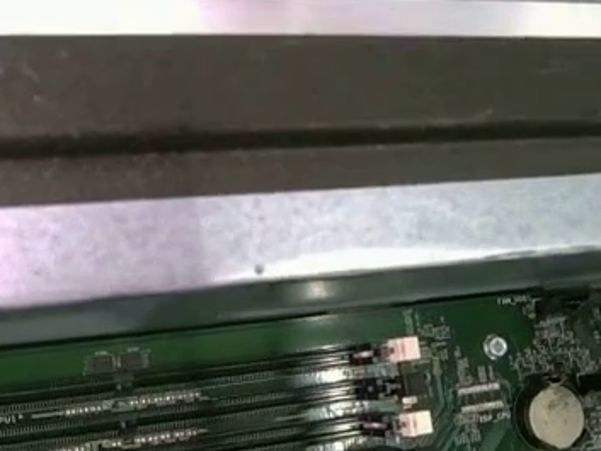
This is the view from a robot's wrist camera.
Q: Which is the closer of the two, the point at (276, 332) or the point at (125, 167)?
A: The point at (125, 167).
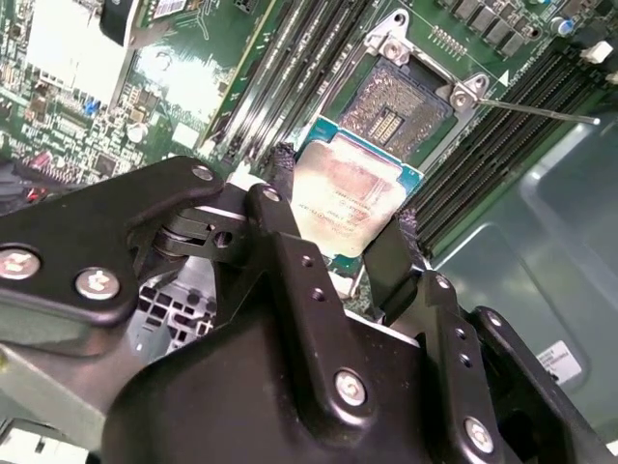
Q: Which is the closer of the two, the point at (540, 331) or the cpu at (352, 188)?
A: The cpu at (352, 188).
